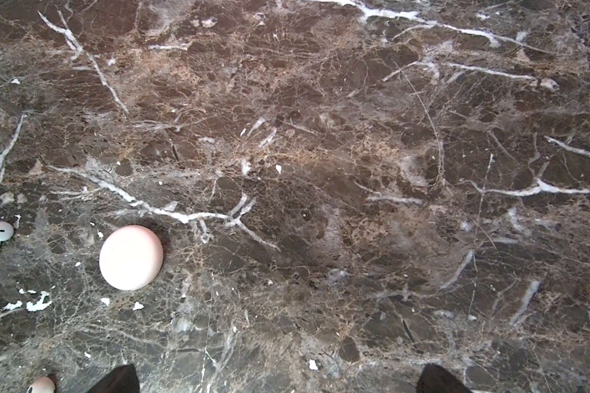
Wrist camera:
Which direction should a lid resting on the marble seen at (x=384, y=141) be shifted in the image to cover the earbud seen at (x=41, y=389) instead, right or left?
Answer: Left
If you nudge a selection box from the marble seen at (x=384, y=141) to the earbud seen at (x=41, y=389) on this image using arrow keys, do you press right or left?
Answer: Left
